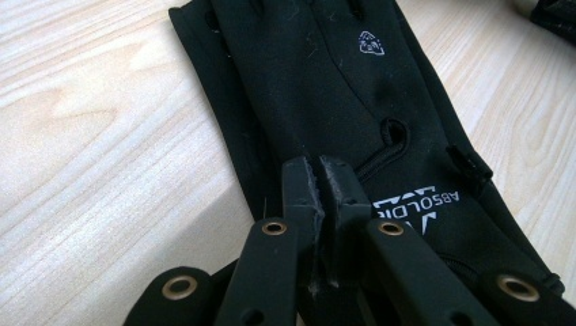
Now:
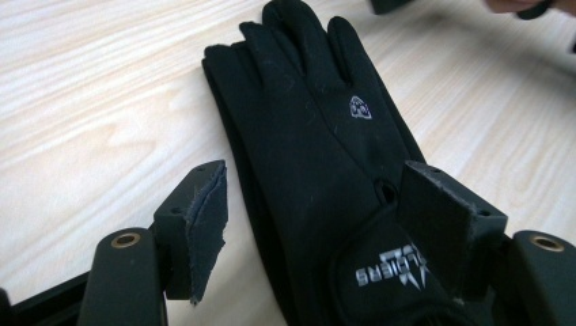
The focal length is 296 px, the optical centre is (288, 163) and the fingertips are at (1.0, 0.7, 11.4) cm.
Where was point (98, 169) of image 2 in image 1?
[42, 146]
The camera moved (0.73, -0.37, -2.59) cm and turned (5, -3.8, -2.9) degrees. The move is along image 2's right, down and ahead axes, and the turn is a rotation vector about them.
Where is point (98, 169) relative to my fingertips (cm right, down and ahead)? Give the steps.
Match in image 1: (42, 146)
Lens distortion: small
With the camera's turn undone = (42, 146) rotated by (-5, 3.8, 2.9) degrees = (75, 161)
Parallax in x = 75 − 98 = -23 px
Pixels from centre = 75 − 288 = -213 px
Depth = (focal length × move right − pixels from centre × move ahead) / parallax = (296 × 0.73 − (-213) × (-2.59)) / (-23) = (216.08 − 551.67) / (-23) = -335.59 / (-23) = 14.6 cm
Right of the camera = (x − centre x) × depth / focal length = (98 − 288) × 14.6 / 296 = -9.4 cm
Down from the camera = (y − centre y) × depth / focal length = (169 − 163) × 14.6 / 296 = 0.3 cm
From the fingertips = (right, down, depth) − fingertips = (-9.4, 0.3, 14.6) − (1.0, 0.7, 11.4) = (-10.4, -0.4, 3.2) cm
Would the fingertips close on that exact spot? no
